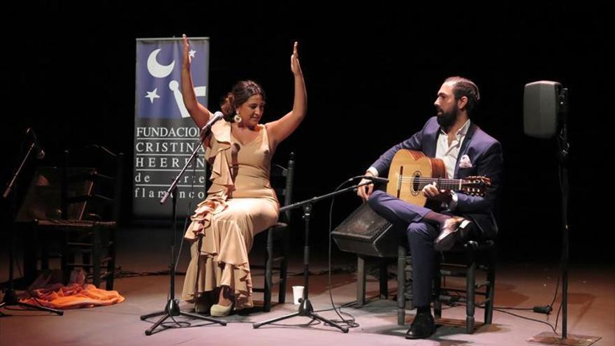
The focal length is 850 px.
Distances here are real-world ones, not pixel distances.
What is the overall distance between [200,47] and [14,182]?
11.6 ft

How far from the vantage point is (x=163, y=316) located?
486 cm

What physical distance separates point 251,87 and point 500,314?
2134mm

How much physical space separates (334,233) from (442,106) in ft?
4.05

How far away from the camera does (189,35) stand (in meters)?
12.6

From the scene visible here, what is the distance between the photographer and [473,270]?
470 cm

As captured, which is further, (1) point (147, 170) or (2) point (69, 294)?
(1) point (147, 170)

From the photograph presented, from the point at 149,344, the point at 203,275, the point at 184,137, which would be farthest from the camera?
the point at 184,137

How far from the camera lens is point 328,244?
31.6 feet

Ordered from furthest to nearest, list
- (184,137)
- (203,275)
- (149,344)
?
(184,137) > (203,275) > (149,344)

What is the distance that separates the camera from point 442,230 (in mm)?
4492

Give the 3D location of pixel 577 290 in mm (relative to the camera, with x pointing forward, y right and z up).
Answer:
(6316, 2018, -877)

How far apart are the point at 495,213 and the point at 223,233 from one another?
5.33 ft

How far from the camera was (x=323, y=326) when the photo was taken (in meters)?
4.86

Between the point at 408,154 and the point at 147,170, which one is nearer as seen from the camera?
the point at 408,154

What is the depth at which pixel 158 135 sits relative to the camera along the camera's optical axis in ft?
28.3

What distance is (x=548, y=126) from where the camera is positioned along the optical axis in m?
4.50

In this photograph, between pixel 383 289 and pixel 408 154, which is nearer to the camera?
pixel 408 154

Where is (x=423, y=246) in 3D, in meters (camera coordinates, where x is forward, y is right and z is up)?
(4.60, 0.63, -0.40)

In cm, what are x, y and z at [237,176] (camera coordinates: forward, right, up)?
(545, -45, -2)

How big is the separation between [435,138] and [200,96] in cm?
368

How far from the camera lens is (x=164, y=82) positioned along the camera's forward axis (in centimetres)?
853

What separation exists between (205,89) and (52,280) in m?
2.95
